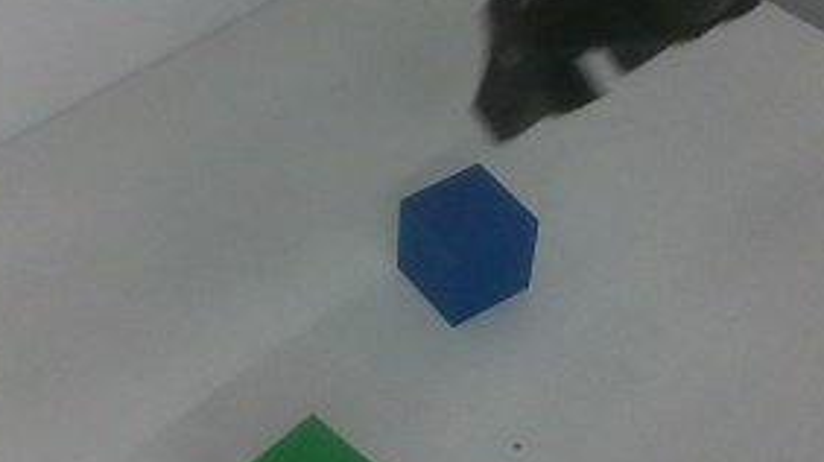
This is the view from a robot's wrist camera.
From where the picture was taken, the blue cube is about 65.7 cm away.
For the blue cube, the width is 7.1 cm.
